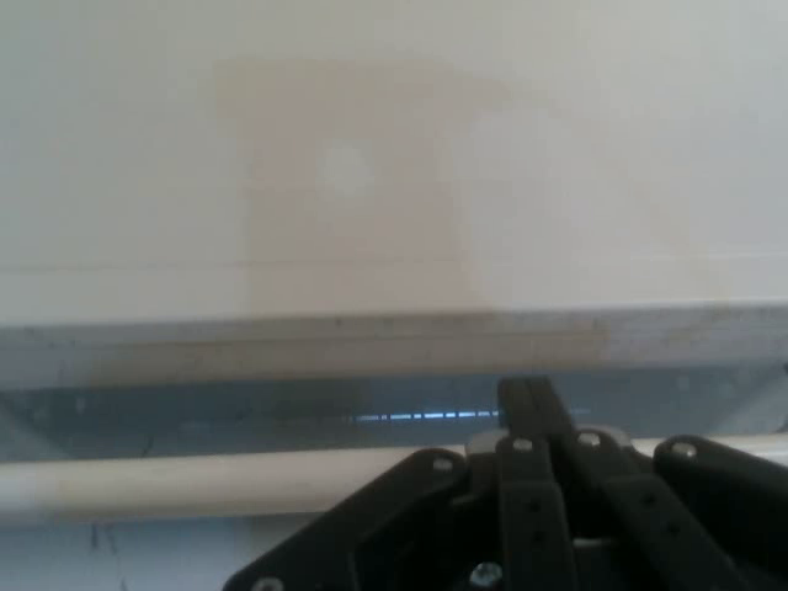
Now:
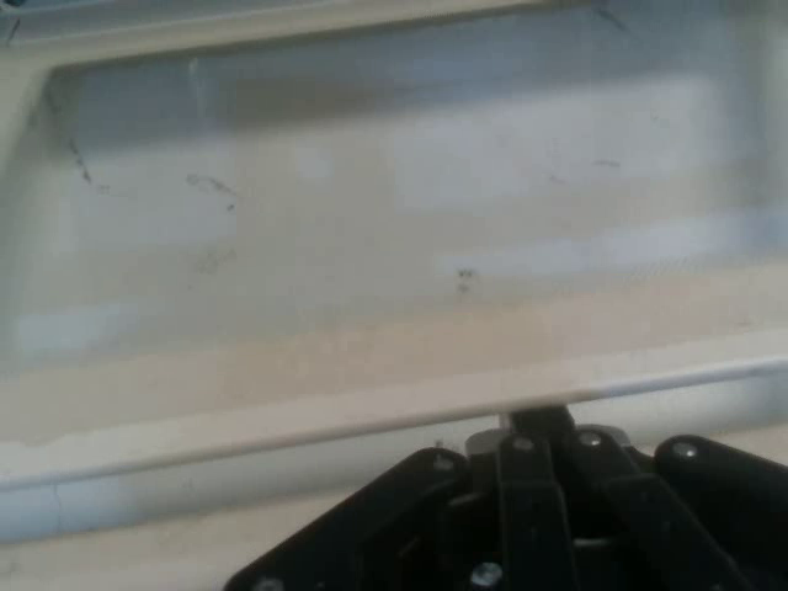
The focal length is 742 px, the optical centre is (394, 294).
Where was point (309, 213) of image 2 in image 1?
out of view
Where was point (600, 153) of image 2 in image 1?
out of view
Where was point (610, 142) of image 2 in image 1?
out of view
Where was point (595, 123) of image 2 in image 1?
out of view
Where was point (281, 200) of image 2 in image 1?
out of view
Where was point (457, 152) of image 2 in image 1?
out of view
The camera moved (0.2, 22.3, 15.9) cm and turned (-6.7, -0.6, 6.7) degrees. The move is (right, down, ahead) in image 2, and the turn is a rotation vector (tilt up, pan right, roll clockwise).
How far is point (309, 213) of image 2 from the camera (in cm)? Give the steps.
Same point in image 1: out of view, so can't triangulate
Depth ~ 33.5 cm
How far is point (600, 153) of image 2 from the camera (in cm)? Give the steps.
Same point in image 1: out of view, so can't triangulate
Depth ~ 34.4 cm
